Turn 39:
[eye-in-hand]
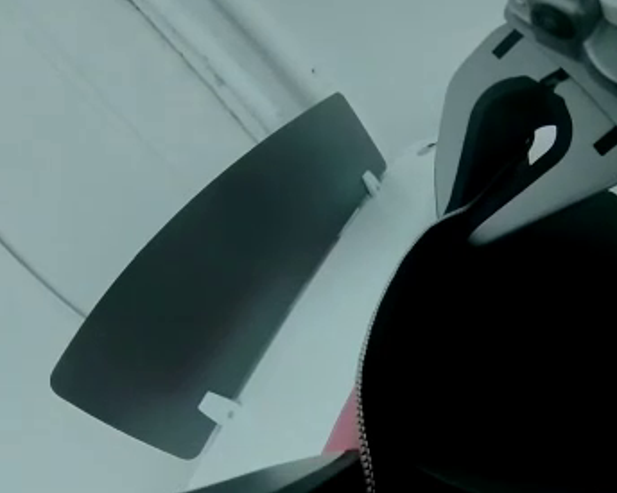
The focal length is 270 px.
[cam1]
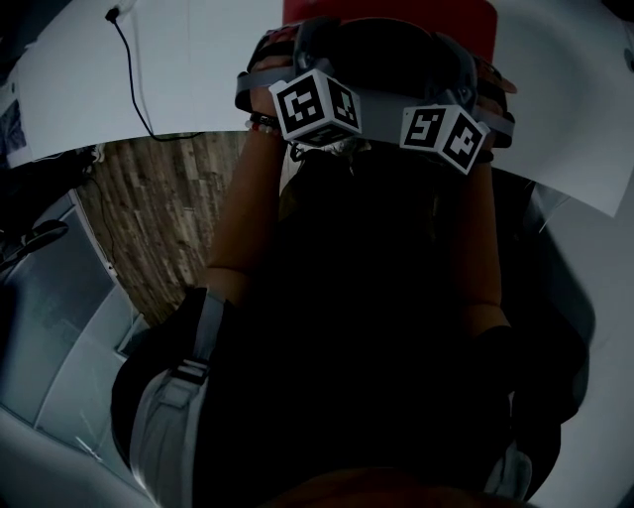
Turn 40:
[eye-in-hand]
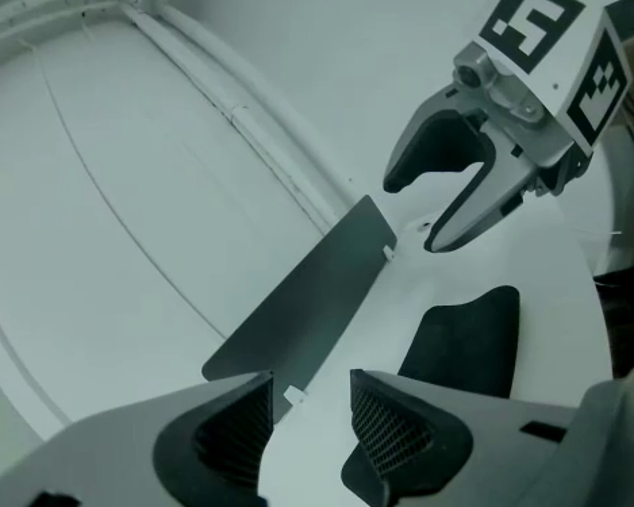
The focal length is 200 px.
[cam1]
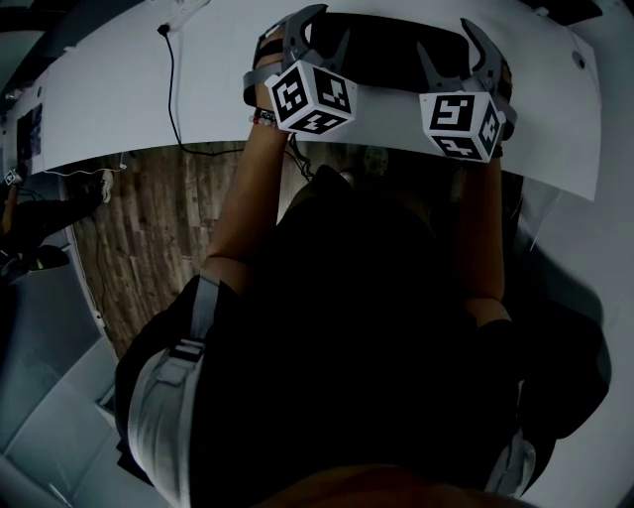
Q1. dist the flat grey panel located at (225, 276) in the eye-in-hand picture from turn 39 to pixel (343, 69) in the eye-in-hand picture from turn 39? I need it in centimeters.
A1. 72.8

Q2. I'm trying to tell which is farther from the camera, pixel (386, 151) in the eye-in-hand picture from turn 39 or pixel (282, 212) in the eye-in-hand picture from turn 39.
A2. pixel (386, 151) in the eye-in-hand picture from turn 39

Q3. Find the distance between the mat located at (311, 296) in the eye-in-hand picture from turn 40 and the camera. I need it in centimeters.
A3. 54.9

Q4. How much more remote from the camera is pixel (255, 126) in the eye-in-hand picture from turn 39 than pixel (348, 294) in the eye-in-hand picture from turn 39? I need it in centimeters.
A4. 22.3

